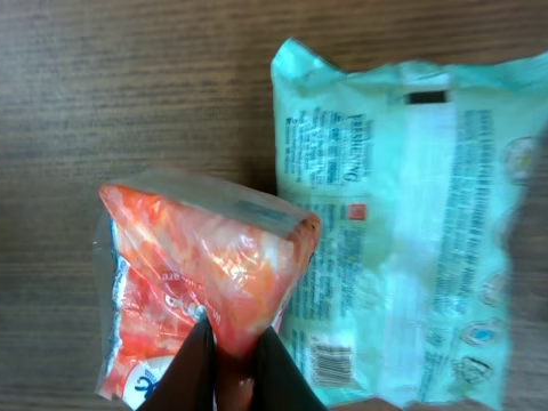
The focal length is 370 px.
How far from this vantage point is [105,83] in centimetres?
13.5

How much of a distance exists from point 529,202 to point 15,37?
0.656 ft

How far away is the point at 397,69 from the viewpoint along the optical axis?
114 mm

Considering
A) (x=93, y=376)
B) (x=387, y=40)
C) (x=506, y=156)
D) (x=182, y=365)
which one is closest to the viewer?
(x=182, y=365)

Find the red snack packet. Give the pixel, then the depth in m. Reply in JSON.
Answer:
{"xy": [204, 274], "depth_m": 0.079}

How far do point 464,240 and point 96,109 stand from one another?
134 mm

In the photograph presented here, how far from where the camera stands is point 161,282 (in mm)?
85

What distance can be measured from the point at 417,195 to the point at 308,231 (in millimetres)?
41

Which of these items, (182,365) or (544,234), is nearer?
(182,365)

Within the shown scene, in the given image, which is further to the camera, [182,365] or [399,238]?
[399,238]

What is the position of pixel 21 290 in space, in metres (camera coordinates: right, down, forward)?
(-0.112, 0.038, 0.152)

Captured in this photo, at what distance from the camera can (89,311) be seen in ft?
0.50

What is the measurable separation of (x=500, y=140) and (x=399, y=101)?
0.03m

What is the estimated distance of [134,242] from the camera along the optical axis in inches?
3.29

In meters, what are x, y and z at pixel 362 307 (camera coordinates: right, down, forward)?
(0.028, 0.032, 0.120)

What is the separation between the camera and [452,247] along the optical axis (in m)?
0.11

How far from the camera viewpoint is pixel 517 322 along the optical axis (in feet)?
0.49

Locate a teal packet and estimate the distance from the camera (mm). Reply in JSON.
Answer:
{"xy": [421, 228], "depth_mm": 112}

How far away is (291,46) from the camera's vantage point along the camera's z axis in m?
0.11
